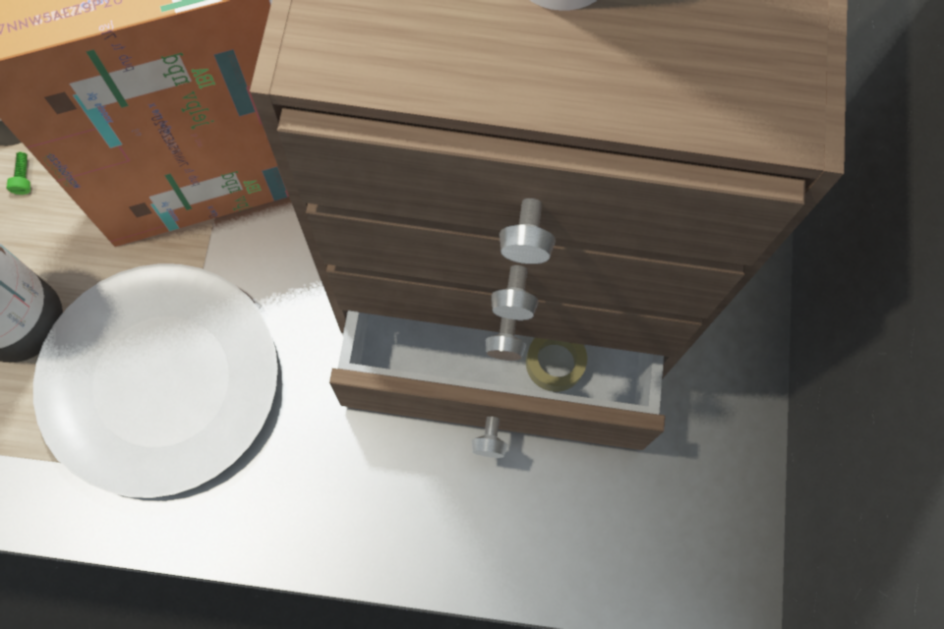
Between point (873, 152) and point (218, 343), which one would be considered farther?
point (218, 343)

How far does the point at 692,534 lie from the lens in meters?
0.74

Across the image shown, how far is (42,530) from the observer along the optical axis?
28.83 inches

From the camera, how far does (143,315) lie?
0.78 meters

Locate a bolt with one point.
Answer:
(19, 177)

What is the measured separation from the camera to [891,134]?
0.64m

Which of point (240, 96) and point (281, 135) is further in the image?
point (240, 96)

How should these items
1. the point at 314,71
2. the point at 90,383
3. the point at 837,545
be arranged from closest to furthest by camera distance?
the point at 314,71, the point at 837,545, the point at 90,383

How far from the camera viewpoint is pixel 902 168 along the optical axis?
2.018ft

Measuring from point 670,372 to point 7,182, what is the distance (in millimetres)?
586

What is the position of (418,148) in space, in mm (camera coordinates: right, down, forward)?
(-25, -77, 435)

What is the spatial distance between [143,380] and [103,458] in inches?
2.70

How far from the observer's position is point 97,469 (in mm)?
732

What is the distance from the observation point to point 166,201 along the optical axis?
76.3 centimetres

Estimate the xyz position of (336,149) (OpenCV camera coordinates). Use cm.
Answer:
(-6.4, -7.8, 44.6)

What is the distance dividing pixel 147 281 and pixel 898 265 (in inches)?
22.51

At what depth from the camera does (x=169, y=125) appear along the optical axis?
667 millimetres

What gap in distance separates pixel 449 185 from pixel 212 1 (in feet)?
0.71
